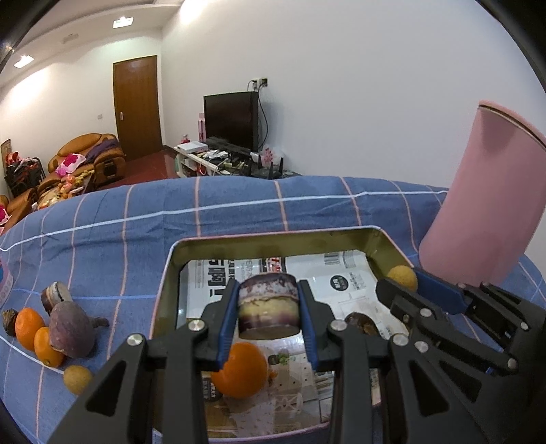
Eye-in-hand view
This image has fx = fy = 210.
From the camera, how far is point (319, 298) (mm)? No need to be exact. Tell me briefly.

Maybe 180 millimeters.

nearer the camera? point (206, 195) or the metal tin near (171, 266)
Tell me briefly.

Closer: the metal tin near (171, 266)

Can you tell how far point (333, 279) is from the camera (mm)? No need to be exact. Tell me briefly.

Roughly 196 millimeters from the viewpoint.

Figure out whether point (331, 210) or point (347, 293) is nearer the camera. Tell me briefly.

Point (347, 293), I think.

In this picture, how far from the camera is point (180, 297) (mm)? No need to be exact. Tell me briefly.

168 millimeters.

